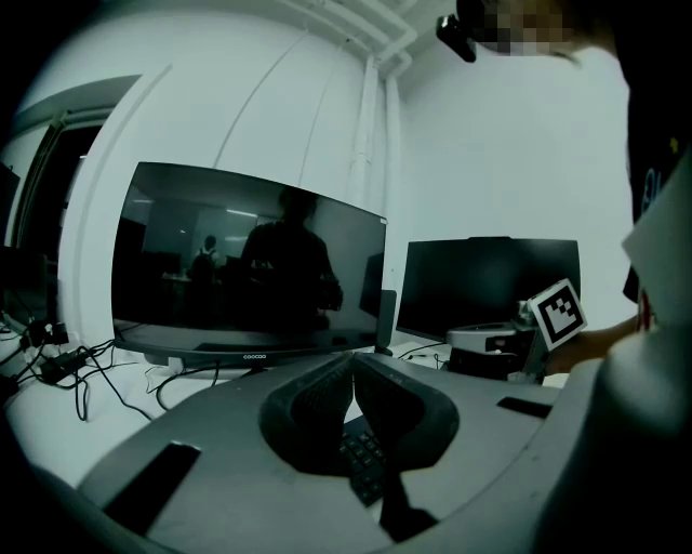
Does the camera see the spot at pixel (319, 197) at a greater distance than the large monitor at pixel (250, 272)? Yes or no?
Yes.

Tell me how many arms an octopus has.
An octopus has eight arms.

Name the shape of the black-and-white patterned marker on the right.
A square

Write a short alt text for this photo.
Two dark screens stand on a cluttered white desk beside a person, seen from behind a gripper's black fingers.

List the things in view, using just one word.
Electronics

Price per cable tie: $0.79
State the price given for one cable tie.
$0.79

